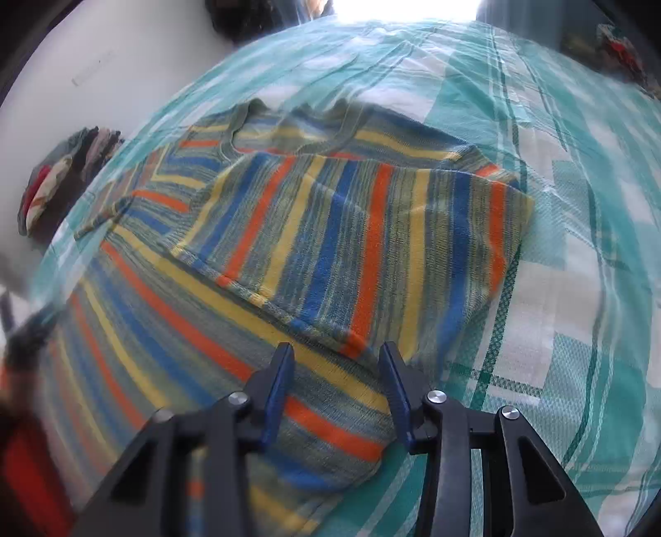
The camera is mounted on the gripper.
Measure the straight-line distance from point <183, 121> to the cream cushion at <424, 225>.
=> Not in frame.
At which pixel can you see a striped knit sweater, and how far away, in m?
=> <231, 330>, 0.134 metres
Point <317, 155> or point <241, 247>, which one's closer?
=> Point <241, 247>.
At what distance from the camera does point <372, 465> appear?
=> 0.094 metres.
